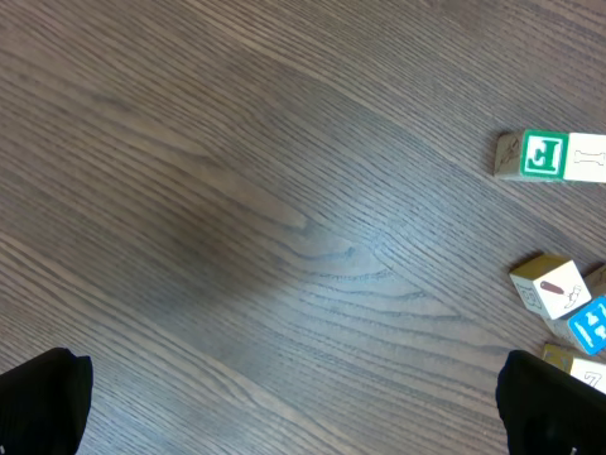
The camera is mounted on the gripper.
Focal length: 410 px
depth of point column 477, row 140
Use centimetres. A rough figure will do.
30 cm.
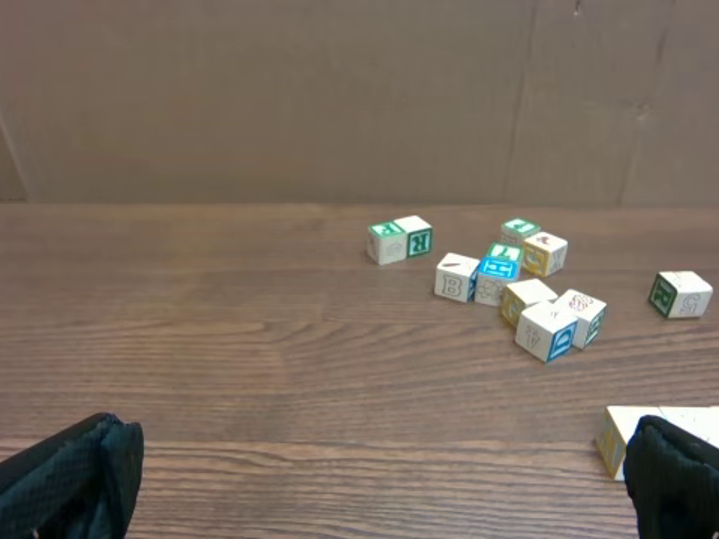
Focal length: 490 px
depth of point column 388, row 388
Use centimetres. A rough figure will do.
33 cm.
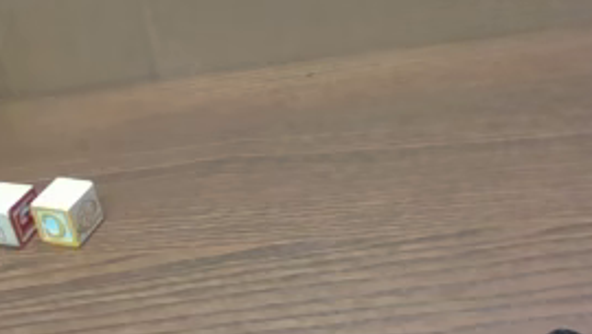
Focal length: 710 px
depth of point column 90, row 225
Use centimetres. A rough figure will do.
44 cm.
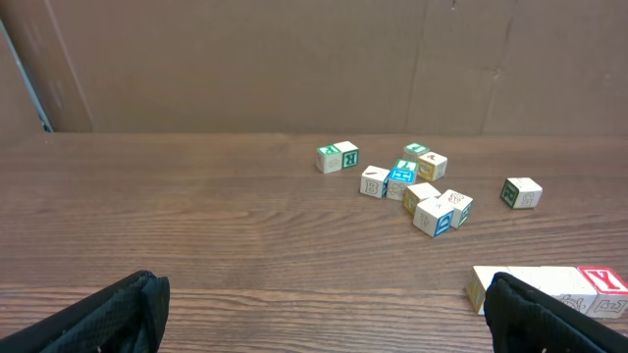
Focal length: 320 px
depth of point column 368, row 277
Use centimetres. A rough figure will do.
31 cm.
